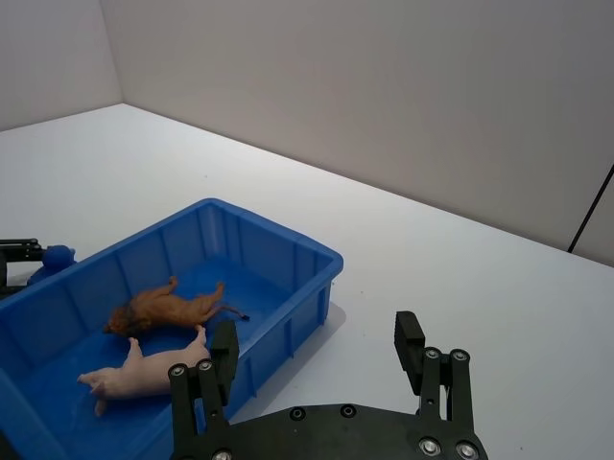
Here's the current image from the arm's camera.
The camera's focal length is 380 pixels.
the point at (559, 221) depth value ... 0.466 m
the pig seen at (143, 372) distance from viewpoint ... 0.279 m
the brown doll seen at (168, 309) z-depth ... 0.331 m
